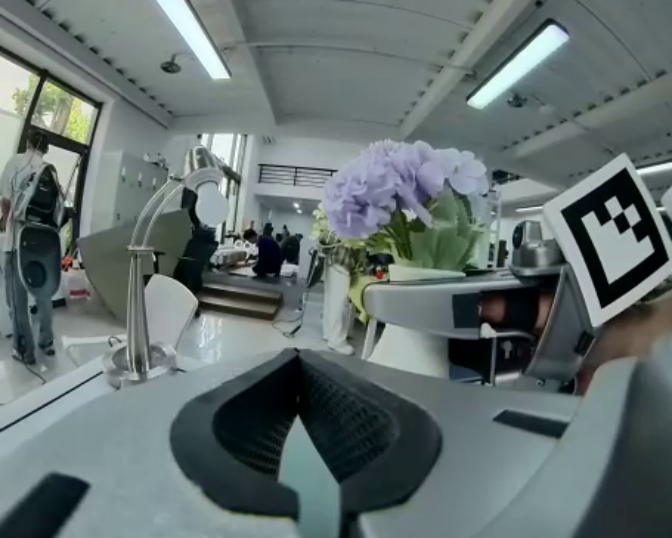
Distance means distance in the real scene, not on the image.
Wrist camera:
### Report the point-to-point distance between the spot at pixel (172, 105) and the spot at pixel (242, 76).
Around 1.40 m.

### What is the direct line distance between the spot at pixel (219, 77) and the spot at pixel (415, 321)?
Around 2.45 m.

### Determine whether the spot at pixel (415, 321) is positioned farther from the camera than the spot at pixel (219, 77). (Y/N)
N.

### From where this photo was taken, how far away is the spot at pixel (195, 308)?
Around 0.62 m.

